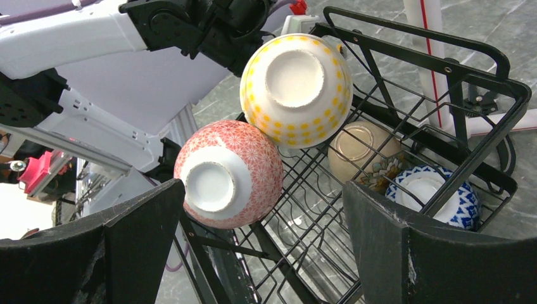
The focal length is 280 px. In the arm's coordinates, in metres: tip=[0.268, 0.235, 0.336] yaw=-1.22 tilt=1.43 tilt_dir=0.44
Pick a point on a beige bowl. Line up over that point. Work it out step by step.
Beige bowl: pixel (383, 166)
Going straight down, the gripper lands at: (392, 263)
Offset right in the image ≈ 0.024 m (measured in the arm's xy plane; from this camera angle, the point appears left of the landing spot)
Offset up in the image ≈ 0.122 m
Image right, in the arm's axes = (cos(yaw), sin(yaw)) = (cos(-1.22), sin(-1.22)) = (0.344, -0.939)
Image up, in the arm's axes = (-sin(yaw), cos(yaw)) = (0.939, 0.344)
Move = offset right · image right + offset up · image up = 0.024 · (0.344, -0.939) + 0.122 · (0.939, 0.344) = (0.123, 0.019) m
Target = tip + move = (0.268, 0.235) + (0.123, 0.019) = (0.391, 0.254) m
Distance to move = √(0.123² + 0.019²) = 0.124 m
Lined up before moving (within 0.02 m)? 0.124 ≥ 0.02, so no
